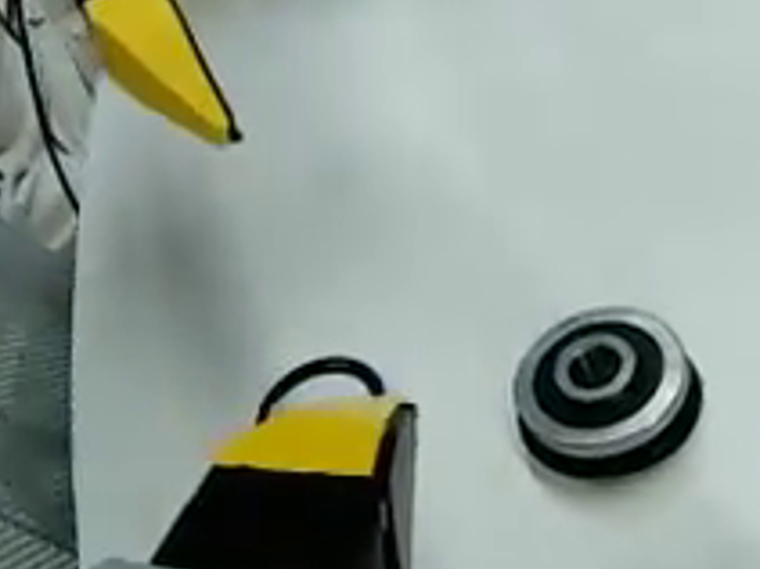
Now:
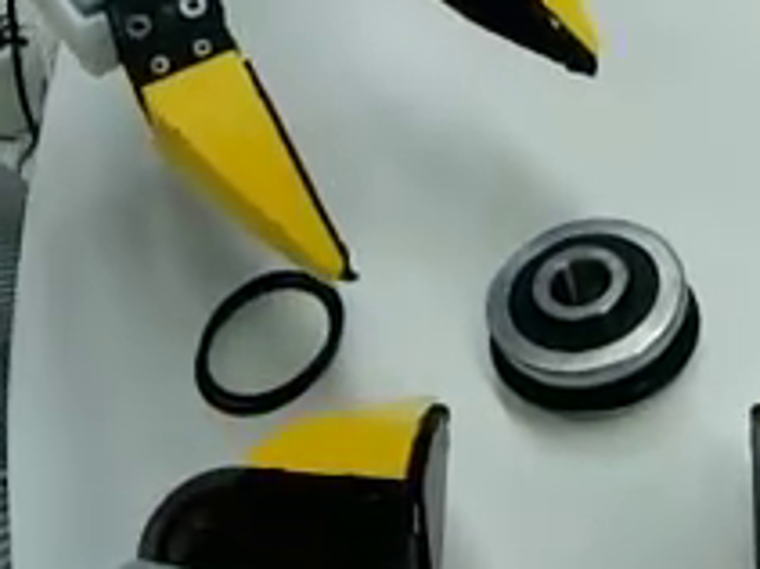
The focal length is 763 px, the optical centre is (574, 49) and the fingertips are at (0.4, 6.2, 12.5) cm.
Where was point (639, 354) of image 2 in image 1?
[648, 427]
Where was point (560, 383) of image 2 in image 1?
[579, 454]
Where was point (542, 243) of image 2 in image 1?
[560, 331]
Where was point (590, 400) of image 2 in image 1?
[607, 467]
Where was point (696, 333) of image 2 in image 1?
[699, 403]
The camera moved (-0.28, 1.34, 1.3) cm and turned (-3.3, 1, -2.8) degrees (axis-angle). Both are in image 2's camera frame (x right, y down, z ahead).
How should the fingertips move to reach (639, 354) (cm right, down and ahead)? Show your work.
Same point in image 1: (648, 427)
Lens distortion: too large to triangulate
Estimated depth ≈ 13.5 cm
Right of the camera ≈ 1.2 cm
Down from the camera ≈ 5.7 cm
Offset = (right, down, depth) - fingertips = (1.2, 5.7, 13.5) - (0.4, 6.2, 12.5) = (0.8, -0.5, 1.0) cm
Is that point where the fingertips would close? maybe
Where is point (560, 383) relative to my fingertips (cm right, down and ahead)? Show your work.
Same point in image 1: (579, 454)
Lens distortion: too large to triangulate
Estimated depth ≈ 13.6 cm
Right of the camera ≈ -0.3 cm
Down from the camera ≈ 6.4 cm
Offset = (right, down, depth) - fingertips = (-0.3, 6.4, 13.6) - (0.4, 6.2, 12.5) = (-0.7, 0.2, 1.1) cm
Is that point where the fingertips would close? maybe
